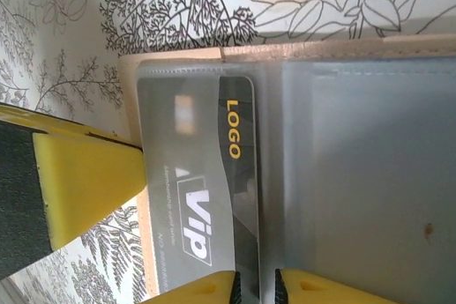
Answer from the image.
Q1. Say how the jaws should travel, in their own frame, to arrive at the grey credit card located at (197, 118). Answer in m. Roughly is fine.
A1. Left: 0.02 m, up: 0.04 m, forward: 0.03 m

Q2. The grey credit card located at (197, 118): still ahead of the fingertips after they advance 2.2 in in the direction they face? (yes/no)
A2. No

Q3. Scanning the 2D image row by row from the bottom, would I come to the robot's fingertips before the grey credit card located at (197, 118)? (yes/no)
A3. Yes

